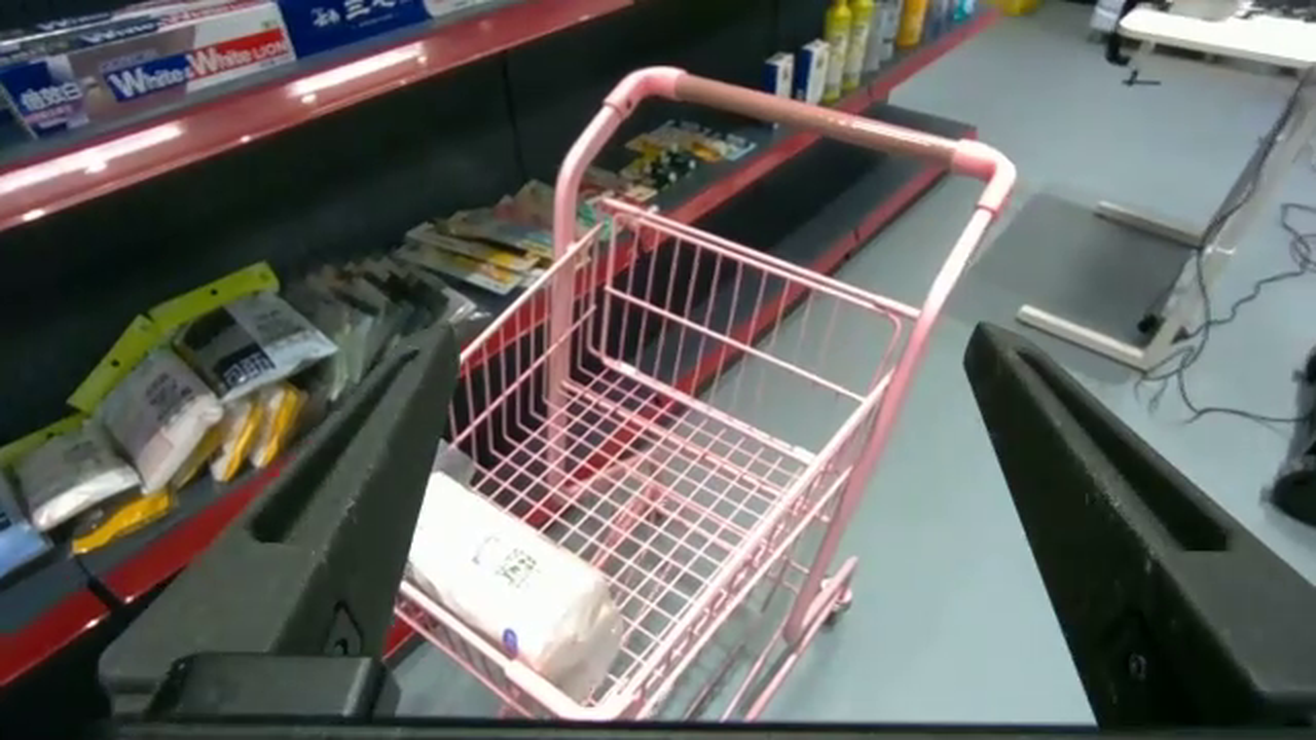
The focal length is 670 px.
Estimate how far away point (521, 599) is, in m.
0.443
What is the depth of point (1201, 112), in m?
2.684
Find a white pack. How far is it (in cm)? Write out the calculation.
Location: (504, 586)
Edges: (480, 631), (543, 538)
Size in the image = √((543 - 480)² + (631 - 538)²) = 112 px
True size ≈ 7.3 cm
Depth = focal length × true size / size in the image = 670 × 7.3 / 112 = 43.7 cm
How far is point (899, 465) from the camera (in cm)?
147.0
